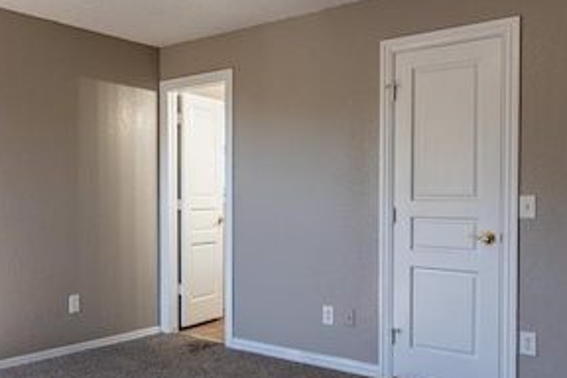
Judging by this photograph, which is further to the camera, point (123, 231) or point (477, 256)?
point (123, 231)

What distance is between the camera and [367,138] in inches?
162

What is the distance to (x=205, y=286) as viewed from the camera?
542 centimetres

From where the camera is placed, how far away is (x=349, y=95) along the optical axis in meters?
4.18

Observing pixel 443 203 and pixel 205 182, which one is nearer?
pixel 443 203

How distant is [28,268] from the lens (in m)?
3.98

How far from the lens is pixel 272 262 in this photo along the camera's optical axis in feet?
14.7

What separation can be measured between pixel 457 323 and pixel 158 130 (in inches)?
107

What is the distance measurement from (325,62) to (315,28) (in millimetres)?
246

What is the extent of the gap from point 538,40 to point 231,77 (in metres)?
2.05

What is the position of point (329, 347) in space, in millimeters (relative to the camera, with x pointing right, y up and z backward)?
(293, -1077, -4240)

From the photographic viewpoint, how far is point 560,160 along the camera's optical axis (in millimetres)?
3489

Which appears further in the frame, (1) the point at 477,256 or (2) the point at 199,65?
(2) the point at 199,65

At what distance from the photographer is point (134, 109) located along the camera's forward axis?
4.84 m

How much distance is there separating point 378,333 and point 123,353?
180 centimetres

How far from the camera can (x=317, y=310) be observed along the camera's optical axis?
4.29 meters

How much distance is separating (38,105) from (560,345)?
3463 mm

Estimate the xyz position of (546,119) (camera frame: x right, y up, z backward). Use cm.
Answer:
(135, 36, -353)

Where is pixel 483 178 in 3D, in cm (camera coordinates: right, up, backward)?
(110, 6, -372)

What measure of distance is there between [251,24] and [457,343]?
8.37ft

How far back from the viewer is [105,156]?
4570mm
